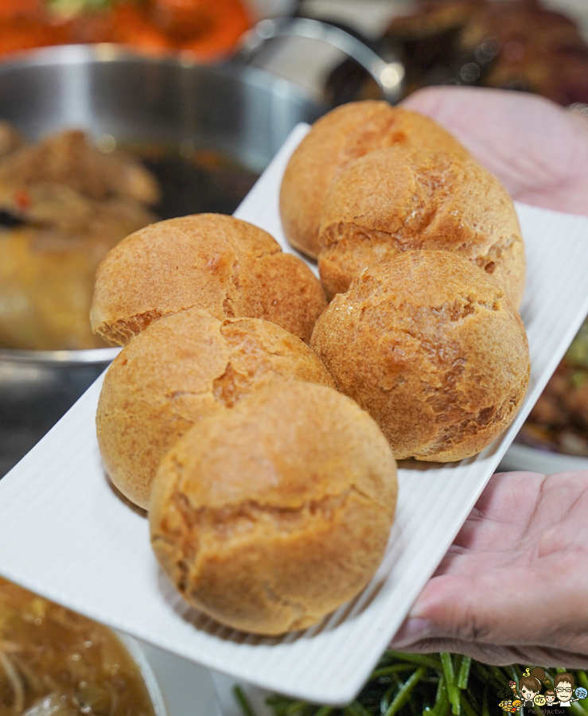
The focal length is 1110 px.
Operator: Along the viewing direction, how far away is the golden bread roll at (275, 508)?
Robot: ~30.5 cm
Operator: Along the viewing direction, how far away is pixel (399, 383)?
Robot: ~34.9 cm
Operator: Along the viewing direction, how far away is pixel (387, 338)?
Robot: ~34.9 cm
Operator: Along the viewing direction, how far away is pixel (587, 613)?
Robot: ~33.5 cm
Operator: Along the viewing direction, how far away is pixel (362, 607)?
Robot: ~32.3 cm
